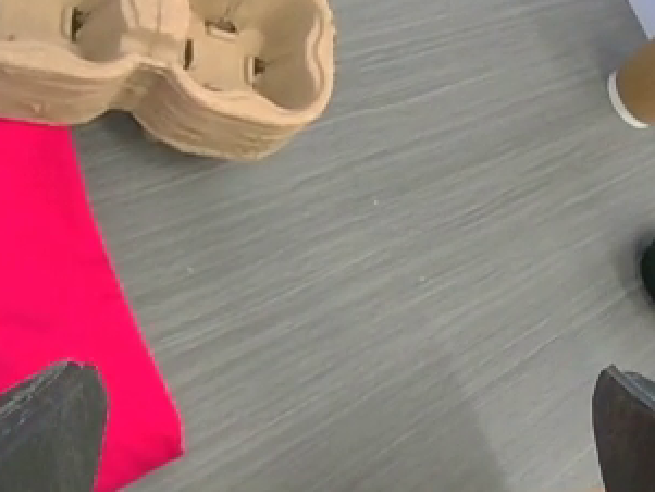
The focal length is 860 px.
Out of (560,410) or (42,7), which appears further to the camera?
(560,410)

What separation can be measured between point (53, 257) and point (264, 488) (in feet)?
0.58

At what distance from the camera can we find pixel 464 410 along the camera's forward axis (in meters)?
0.59

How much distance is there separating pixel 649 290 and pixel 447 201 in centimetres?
21.8

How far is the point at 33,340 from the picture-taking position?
438 millimetres

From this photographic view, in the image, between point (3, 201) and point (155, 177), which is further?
point (155, 177)

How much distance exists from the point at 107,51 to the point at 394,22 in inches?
11.71

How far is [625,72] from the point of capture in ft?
2.57

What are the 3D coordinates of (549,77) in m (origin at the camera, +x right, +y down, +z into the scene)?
(0.199, -0.151, 0.763)

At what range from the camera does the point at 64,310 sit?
17.77 inches

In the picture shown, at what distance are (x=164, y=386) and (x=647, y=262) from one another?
0.45 m

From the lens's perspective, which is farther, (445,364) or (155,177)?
(445,364)

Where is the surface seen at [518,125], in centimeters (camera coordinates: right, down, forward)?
(16.2, -10.2, 71.9)

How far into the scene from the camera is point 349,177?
609 millimetres

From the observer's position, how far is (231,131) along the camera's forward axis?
0.48 meters

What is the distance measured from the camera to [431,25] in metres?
0.71

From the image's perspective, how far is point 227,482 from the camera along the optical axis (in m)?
0.49

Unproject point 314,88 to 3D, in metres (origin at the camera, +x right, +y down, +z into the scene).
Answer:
(-0.007, -0.090, 0.495)

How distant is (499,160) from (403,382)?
0.22 m

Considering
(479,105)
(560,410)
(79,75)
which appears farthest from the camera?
(479,105)

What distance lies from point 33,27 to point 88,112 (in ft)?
0.17

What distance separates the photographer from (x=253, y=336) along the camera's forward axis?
1.733ft

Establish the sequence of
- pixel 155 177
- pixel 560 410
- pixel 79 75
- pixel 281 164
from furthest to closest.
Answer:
pixel 560 410 → pixel 281 164 → pixel 155 177 → pixel 79 75
